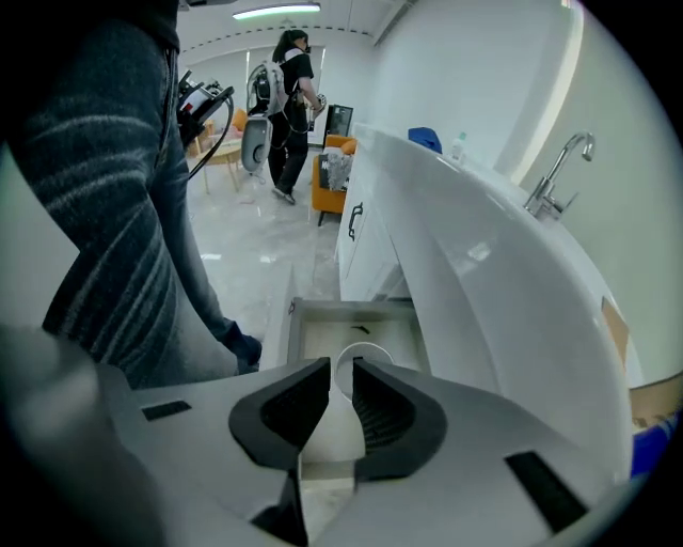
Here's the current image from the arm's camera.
Q1. What depth does the camera see point (417, 321) at? Give it in centimeters.
A1. The distance from the camera to point (417, 321) comes out to 29.5 cm.

Q2. By what amount is point (248, 221) deeper than point (384, 218)? Give it in centimeters.
A2. The range offset of point (248, 221) beyond point (384, 218) is 92.8 cm.

Q3. Compute the norm of the vector from the open drawer at (319, 331) to point (248, 221). Give it in centimeters.
A3. A string stretched from the open drawer at (319, 331) to point (248, 221) would measure 133.7 cm.

Q4. Need the farther of point (343, 256) and the open drawer at (319, 331) from the camera.
A4. Of point (343, 256) and the open drawer at (319, 331), the one with the larger depth is point (343, 256).

Q5. Compute the depth of point (279, 191) in camera coordinates. Give it in centimeters.
A5. Relative to the camera, point (279, 191) sits at a depth of 143.5 cm.

Q6. Point (296, 253) — depth? Give it in centimeters.
A6. The depth of point (296, 253) is 109.1 cm.

Q7. Depth reading at point (284, 207)? Give it in centimeters.
A7. In camera coordinates, point (284, 207) has a depth of 139.9 cm.

